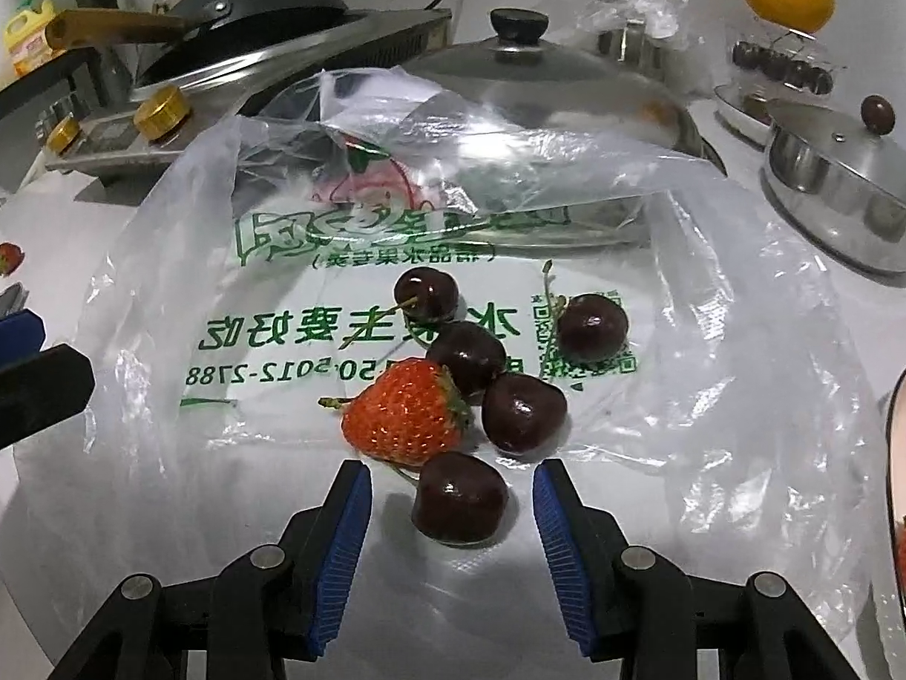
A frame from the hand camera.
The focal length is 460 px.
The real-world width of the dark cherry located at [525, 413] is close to 26 mm.
